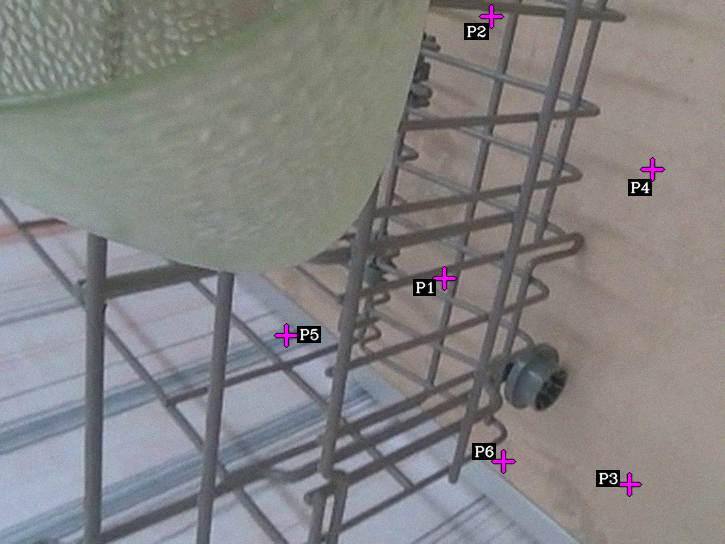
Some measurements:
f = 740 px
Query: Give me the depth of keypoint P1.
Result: Roughly 440 mm.
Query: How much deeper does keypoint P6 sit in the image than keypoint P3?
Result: About 70 mm further away.
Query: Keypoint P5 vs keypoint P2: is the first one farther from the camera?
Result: yep
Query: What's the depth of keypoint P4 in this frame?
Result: About 322 mm.
